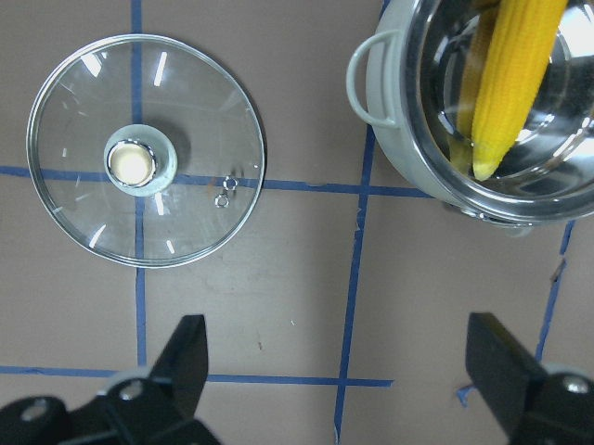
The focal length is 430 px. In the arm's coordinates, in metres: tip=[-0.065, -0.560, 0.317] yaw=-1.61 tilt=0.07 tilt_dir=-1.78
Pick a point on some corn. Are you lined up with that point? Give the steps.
Corn: pixel (510, 75)
Going straight down, the gripper lands at: (302, 194)
Error right in the picture ≈ 0.169 m
Error up in the picture ≈ 0.109 m
Picture right, in the arm's axes = (cos(yaw), sin(yaw)) = (cos(-1.61), sin(-1.61)) = (-0.039, -0.999)
Picture up, in the arm's axes = (-sin(yaw), cos(yaw)) = (0.999, -0.039)
Move = error right * picture right + error up * picture up = 0.169 * (-0.039, -0.999) + 0.109 * (0.999, -0.039) = (0.102, -0.173) m
New position = tip + move = (-0.065, -0.560) + (0.102, -0.173) = (0.037, -0.733) m
Length of the move = sqrt(0.102^2 + (-0.173)^2) = 0.201 m
Lined up (within 0.02 m)? 0.201 >= 0.02, so no
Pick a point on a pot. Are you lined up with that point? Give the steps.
Pot: pixel (418, 158)
Going straight down, the gripper lands at: (302, 194)
Error right in the picture ≈ 0.082 m
Error up in the picture ≈ 0.046 m
Picture right, in the arm's axes = (cos(yaw), sin(yaw)) = (cos(-1.61), sin(-1.61)) = (-0.039, -0.999)
Picture up, in the arm's axes = (-sin(yaw), cos(yaw)) = (0.999, -0.039)
Move = error right * picture right + error up * picture up = 0.082 * (-0.039, -0.999) + 0.046 * (0.999, -0.039) = (0.043, -0.084) m
New position = tip + move = (-0.065, -0.560) + (0.043, -0.084) = (-0.022, -0.644) m
Length of the move = sqrt(0.043^2 + (-0.084)^2) = 0.094 m
Lined up (within 0.02 m)? 0.094 >= 0.02, so no
